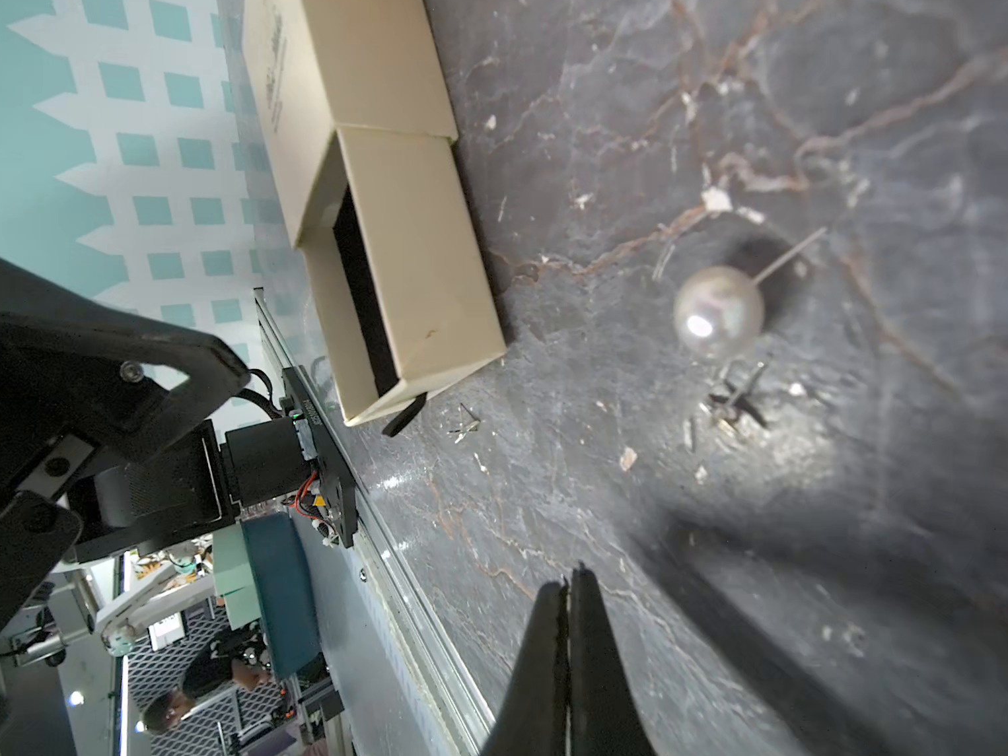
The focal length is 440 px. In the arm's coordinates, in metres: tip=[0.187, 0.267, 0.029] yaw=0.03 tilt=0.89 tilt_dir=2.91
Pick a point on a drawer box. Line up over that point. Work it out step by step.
Drawer box: at (413, 255)
Going straight down, the gripper lands at: (631, 573)
Error right in the image ≈ -0.057 m
Error up in the image ≈ 0.069 m
Image right, in the arm's axes = (cos(yaw), sin(yaw)) = (cos(0.03), sin(0.03)) = (1.000, 0.030)
Image up, in the arm's axes = (-sin(yaw), cos(yaw)) = (-0.030, 1.000)
Move = error right × image right + error up × image up = -0.057 × (1.000, 0.030) + 0.069 × (-0.030, 1.000) = (-0.059, 0.067) m
New position = tip + move = (0.187, 0.267) + (-0.059, 0.067) = (0.128, 0.334) m
Length of the move = √((-0.059)² + 0.067²) = 0.089 m
Lined up before the move (within 0.02 m)? 0.089 ≥ 0.02, so no
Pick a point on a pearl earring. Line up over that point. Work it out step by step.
Pearl earring: at (719, 314)
Going straight down, the gripper lands at: (631, 573)
Error right in the image ≈ 0.024 m
Error up in the image ≈ 0.063 m
Image right, in the arm's axes = (cos(yaw), sin(yaw)) = (cos(0.03), sin(0.03)) = (1.000, 0.030)
Image up, in the arm's axes = (-sin(yaw), cos(yaw)) = (-0.030, 1.000)
Move = error right × image right + error up × image up = 0.024 × (1.000, 0.030) + 0.063 × (-0.030, 1.000) = (0.022, 0.064) m
New position = tip + move = (0.187, 0.267) + (0.022, 0.064) = (0.209, 0.331) m
Length of the move = √(0.022² + 0.064²) = 0.068 m
Lined up before the move (within 0.02 m)? 0.068 ≥ 0.02, so no
